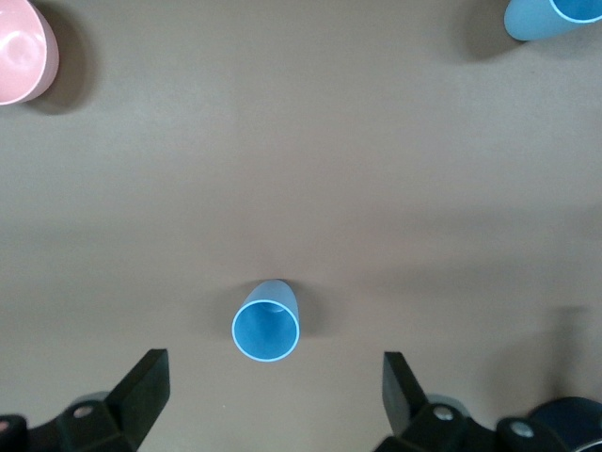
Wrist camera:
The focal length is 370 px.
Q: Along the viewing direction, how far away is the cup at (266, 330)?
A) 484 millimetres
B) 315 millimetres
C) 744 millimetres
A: A) 484 millimetres
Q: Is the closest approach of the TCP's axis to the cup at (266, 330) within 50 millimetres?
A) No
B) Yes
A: A) No
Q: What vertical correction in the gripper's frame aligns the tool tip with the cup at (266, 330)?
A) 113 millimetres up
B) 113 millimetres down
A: B) 113 millimetres down
